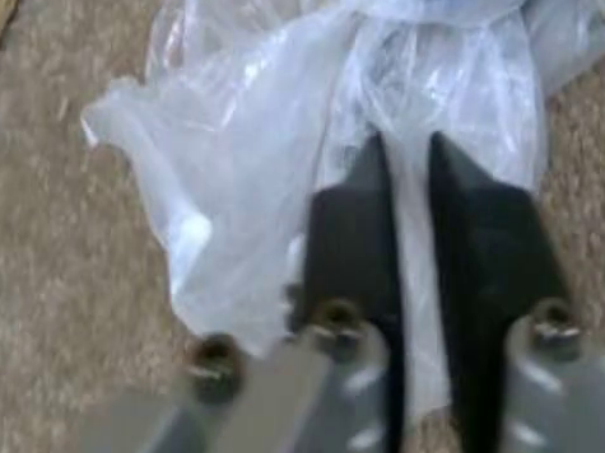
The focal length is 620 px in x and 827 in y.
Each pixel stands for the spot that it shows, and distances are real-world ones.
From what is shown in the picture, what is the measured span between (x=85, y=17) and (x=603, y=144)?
0.568 feet

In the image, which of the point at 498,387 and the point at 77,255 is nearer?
the point at 498,387

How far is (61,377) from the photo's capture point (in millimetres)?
191

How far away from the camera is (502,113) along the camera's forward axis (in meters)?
0.13

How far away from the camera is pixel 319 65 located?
0.14m

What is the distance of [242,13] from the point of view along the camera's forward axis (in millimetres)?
149

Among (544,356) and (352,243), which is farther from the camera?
(352,243)

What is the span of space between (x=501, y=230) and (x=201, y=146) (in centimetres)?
6.9

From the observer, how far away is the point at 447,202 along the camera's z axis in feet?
0.38

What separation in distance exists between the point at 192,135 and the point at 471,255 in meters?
0.07

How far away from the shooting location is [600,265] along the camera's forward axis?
0.14m

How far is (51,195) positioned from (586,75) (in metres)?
0.17

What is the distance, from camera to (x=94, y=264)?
0.641 ft

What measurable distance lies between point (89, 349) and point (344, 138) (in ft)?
0.33

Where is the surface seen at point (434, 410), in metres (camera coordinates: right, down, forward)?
(0.031, 0.032, 0.141)

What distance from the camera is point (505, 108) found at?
0.13 meters

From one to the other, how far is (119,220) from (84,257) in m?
0.01

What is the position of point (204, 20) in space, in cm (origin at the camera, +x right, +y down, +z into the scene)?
(-2.4, -3.8, 15.2)

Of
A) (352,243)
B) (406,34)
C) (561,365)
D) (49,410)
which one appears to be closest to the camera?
(561,365)

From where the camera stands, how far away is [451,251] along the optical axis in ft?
0.36

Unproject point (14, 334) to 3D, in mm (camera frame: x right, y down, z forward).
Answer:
(-89, 25, 202)

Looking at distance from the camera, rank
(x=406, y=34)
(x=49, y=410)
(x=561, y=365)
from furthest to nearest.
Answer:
(x=49, y=410)
(x=406, y=34)
(x=561, y=365)

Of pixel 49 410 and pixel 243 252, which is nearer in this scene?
pixel 243 252
